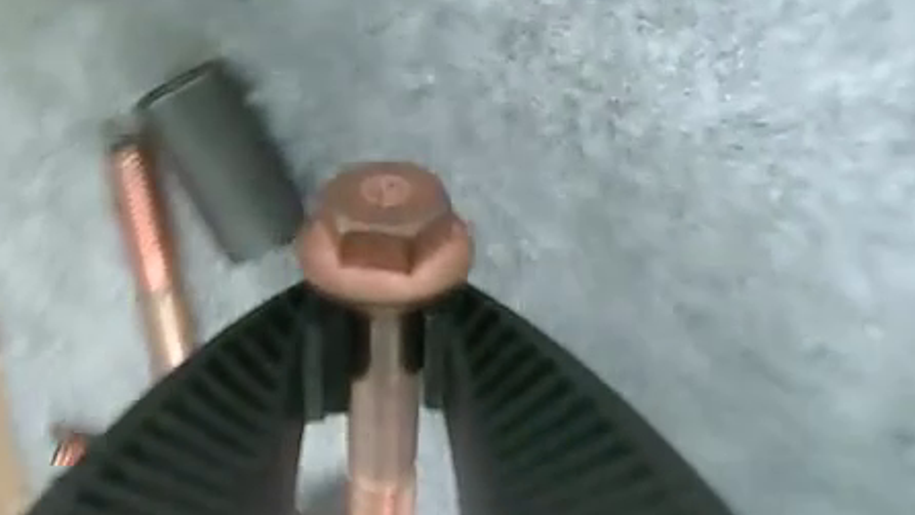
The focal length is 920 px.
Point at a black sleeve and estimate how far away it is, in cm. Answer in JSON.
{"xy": [220, 161], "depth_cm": 16.0}
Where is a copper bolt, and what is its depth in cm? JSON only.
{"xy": [382, 243], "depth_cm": 11.7}
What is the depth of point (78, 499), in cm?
8.7
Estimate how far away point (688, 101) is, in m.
0.166
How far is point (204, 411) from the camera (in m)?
0.101
